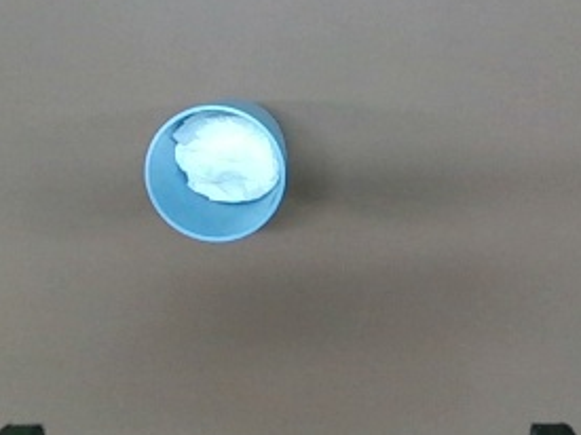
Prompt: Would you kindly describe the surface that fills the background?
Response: It is a plain grey-brown surface with soft shadows across it.

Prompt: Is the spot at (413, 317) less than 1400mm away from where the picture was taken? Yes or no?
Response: yes

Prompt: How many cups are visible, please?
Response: One cup

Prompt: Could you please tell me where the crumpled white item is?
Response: Inside the blue cup

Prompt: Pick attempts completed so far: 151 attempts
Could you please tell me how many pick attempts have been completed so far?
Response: 151 attempts

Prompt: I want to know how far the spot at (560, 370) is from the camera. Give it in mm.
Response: around 592mm

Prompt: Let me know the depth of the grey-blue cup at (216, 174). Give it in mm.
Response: around 513mm

